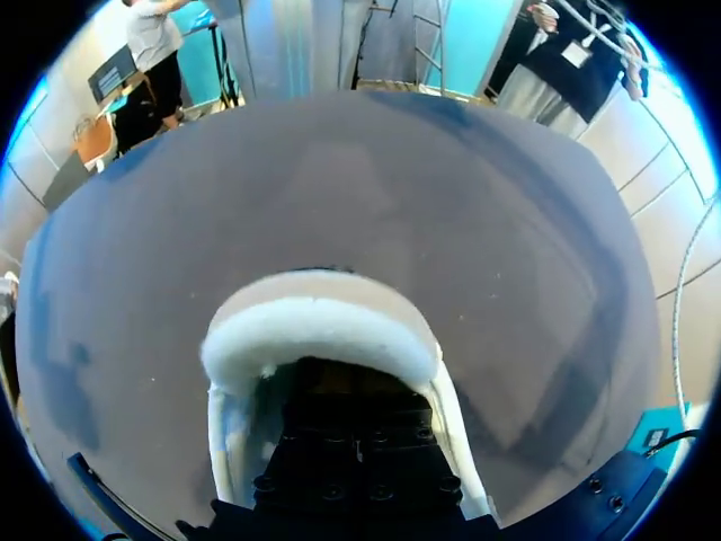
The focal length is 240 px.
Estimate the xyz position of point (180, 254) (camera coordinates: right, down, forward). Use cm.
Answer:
(-14.4, -1.8, 15.3)

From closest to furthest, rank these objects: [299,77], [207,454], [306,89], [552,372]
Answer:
[207,454], [552,372], [299,77], [306,89]

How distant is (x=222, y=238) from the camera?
16.1cm

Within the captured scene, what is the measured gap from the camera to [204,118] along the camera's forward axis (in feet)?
0.703

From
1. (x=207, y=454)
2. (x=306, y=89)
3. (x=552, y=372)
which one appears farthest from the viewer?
(x=306, y=89)

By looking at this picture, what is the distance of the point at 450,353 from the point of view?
5.84 inches

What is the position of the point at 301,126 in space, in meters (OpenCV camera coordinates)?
(-0.060, -0.158, 0.211)

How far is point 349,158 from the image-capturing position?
0.650ft

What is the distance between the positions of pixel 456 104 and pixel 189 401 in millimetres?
459

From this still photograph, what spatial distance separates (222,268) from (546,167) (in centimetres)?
42.4

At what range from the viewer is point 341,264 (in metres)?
0.163

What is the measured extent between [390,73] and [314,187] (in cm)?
223.4

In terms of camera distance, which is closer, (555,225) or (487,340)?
(487,340)

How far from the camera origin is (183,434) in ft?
0.353

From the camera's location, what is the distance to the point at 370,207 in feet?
0.593

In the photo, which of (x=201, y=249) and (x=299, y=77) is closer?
(x=201, y=249)

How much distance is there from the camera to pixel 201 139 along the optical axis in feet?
0.656

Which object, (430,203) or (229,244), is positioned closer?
(229,244)

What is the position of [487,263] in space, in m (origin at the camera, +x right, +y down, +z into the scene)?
(0.105, -0.011, 0.175)

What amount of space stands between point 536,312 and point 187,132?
0.436m

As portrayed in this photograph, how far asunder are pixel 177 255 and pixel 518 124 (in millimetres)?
509

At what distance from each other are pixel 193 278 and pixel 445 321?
18.7 centimetres

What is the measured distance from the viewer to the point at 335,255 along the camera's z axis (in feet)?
0.539
